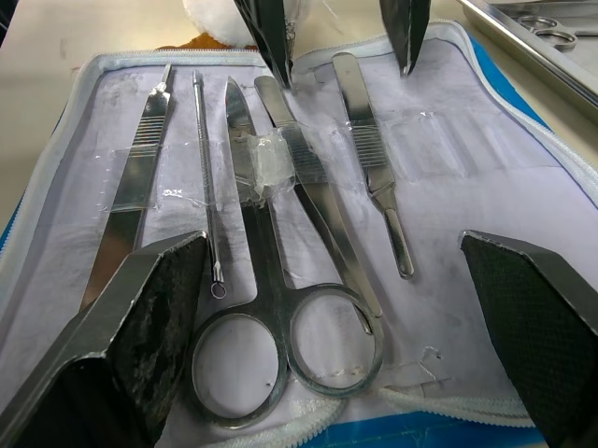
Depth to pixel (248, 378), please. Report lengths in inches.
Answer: Its depth is about 3.3in.
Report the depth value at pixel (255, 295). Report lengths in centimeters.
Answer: Somewhere near 9.6cm.
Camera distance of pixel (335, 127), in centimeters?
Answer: Maybe 13.7cm.
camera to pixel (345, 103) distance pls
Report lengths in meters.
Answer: I'd say 0.145m.
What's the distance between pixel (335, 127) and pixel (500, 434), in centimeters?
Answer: It comes to 10.4cm.
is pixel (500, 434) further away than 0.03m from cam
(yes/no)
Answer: yes
